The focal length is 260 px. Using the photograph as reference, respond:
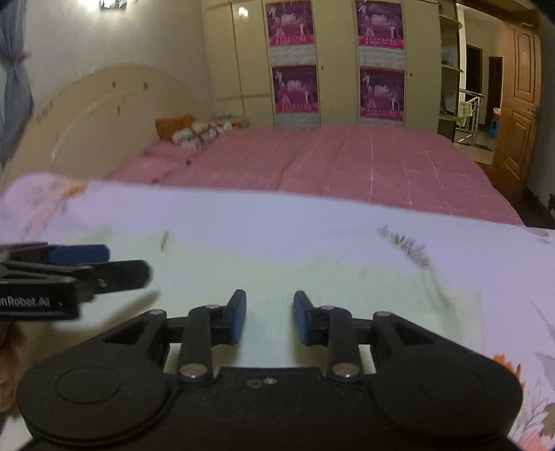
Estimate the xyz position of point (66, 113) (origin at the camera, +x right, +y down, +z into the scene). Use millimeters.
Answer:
(-995, -603, 840)

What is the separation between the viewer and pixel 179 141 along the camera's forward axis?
149.3 cm

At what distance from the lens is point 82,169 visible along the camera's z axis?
3.345 feet

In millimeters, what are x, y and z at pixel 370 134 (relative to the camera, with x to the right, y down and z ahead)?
(575, -610, 1363)

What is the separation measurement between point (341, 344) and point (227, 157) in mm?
1345

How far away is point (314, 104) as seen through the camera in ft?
6.59

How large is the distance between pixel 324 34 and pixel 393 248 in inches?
86.52

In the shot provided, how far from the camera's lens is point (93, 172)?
3.567ft

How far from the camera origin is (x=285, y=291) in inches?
6.20

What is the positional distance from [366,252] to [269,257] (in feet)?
0.23

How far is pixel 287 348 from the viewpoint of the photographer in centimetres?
12.6

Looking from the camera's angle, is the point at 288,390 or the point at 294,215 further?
the point at 294,215

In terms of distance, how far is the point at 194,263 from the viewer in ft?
0.60

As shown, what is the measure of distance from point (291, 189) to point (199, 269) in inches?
28.11

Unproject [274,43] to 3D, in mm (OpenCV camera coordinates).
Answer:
(12, -1647, 1740)

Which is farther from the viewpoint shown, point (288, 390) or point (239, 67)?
point (239, 67)

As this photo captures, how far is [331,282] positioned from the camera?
15.9 centimetres

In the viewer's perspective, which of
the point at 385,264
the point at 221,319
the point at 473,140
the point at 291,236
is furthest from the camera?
the point at 473,140

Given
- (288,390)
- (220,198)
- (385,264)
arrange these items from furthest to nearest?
(220,198) > (385,264) > (288,390)

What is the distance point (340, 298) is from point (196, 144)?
158.8cm

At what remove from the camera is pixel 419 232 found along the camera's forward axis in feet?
0.70

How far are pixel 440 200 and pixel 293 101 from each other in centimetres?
172.0

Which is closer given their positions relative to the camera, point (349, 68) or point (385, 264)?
point (385, 264)
